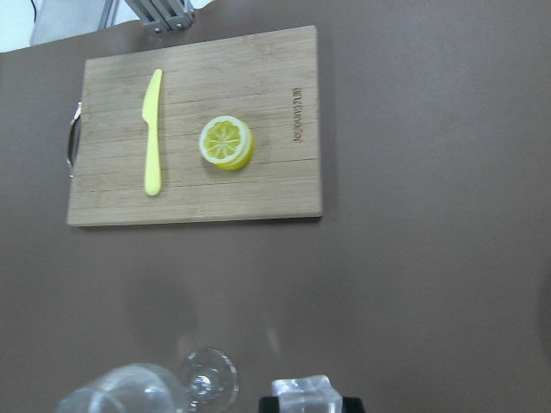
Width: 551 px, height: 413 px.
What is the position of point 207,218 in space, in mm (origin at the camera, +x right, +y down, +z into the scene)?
(-82, 16, 469)

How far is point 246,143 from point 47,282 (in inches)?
12.71

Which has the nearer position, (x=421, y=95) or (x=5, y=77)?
(x=421, y=95)

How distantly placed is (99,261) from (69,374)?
0.455ft

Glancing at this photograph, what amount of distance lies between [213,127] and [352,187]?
0.176m

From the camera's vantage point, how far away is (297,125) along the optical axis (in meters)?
0.465

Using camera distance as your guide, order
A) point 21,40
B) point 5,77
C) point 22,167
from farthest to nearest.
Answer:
point 21,40 → point 5,77 → point 22,167

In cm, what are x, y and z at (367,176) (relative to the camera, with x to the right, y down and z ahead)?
(10.2, -3.2, 44.8)

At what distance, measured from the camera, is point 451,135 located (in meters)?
0.436

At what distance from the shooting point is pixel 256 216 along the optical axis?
1.495 feet

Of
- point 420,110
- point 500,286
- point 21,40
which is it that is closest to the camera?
point 500,286

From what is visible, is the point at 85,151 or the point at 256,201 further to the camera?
the point at 85,151

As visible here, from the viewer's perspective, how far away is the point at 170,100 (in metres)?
0.516

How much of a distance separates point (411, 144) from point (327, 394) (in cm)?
33.5

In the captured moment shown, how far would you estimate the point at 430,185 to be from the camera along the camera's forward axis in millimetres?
430

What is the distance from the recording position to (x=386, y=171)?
0.444 meters

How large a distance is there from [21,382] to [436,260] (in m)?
0.520

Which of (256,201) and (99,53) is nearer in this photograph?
(256,201)

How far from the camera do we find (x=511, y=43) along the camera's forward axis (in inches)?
17.45

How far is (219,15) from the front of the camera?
0.543m

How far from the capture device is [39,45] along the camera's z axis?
0.619 metres

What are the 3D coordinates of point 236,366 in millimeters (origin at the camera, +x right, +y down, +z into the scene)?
(-44, 177, 436)

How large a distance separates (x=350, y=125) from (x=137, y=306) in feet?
1.099
